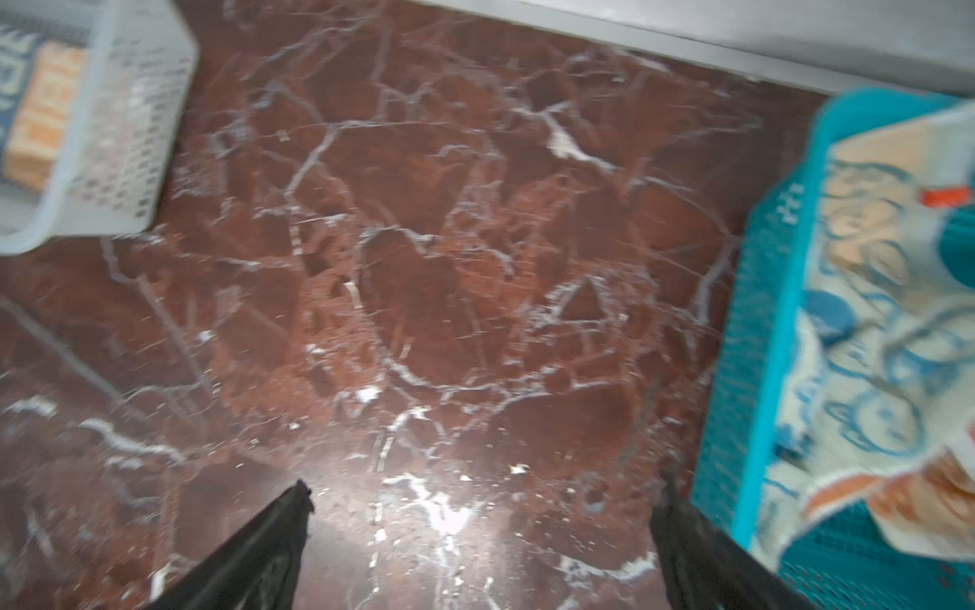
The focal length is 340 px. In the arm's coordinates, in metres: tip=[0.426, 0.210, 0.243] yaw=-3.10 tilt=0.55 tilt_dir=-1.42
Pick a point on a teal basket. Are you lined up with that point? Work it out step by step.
Teal basket: at (841, 564)
Where the gripper would land: (487, 384)
Error right in the picture ~ 0.310 m
Error up in the picture ~ -0.144 m
Picture right, in the arm's axes = (cos(yaw), sin(yaw)) = (cos(-3.10), sin(-3.10)) = (-0.999, -0.042)
Picture up, in the arm's axes = (-sin(yaw), cos(yaw)) = (0.042, -0.999)
Move = error right * picture right + error up * picture up = 0.310 * (-0.999, -0.042) + (-0.144) * (0.042, -0.999) = (-0.316, 0.131) m
Goal = tip + move = (0.426, 0.210) + (-0.316, 0.131) = (0.110, 0.341) m
Distance to move = sqrt((-0.316)**2 + 0.131**2) = 0.342 m
Lined up (within 0.02 m)? 0.342 >= 0.02, so no
